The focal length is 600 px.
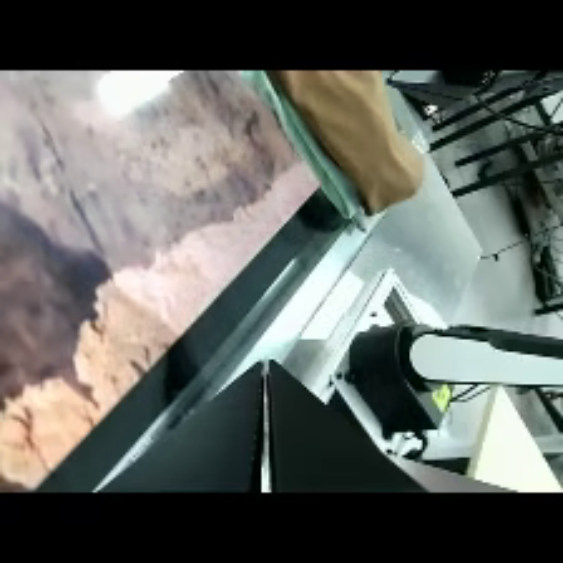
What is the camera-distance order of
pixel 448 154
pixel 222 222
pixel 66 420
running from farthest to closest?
pixel 448 154 → pixel 222 222 → pixel 66 420

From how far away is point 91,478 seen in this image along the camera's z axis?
50.8 cm

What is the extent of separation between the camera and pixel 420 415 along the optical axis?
71.9 centimetres

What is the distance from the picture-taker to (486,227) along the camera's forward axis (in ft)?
10.018

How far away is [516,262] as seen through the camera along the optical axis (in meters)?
3.197

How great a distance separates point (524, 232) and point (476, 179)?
1.565 feet

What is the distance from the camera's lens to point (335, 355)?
29.26 inches

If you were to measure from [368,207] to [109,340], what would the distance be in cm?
45.5

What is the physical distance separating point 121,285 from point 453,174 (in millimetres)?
2727

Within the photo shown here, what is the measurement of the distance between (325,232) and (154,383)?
362 millimetres

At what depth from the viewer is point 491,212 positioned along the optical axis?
3.148 meters

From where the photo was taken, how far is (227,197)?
0.700 m

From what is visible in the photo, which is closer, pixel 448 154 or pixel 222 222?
pixel 222 222

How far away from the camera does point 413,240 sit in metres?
0.995

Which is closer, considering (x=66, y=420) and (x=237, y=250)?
(x=66, y=420)

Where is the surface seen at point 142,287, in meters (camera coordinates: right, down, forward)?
(-0.116, -0.003, 0.580)

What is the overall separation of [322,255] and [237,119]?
0.683ft

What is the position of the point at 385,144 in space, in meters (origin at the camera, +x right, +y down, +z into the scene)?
(0.164, -0.195, 0.801)

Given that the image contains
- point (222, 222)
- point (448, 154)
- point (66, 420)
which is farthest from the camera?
point (448, 154)

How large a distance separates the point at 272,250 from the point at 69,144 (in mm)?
281

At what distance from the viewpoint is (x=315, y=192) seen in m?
0.843

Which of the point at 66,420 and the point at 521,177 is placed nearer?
the point at 66,420

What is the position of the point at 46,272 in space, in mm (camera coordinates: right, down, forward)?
(-183, -16, 513)
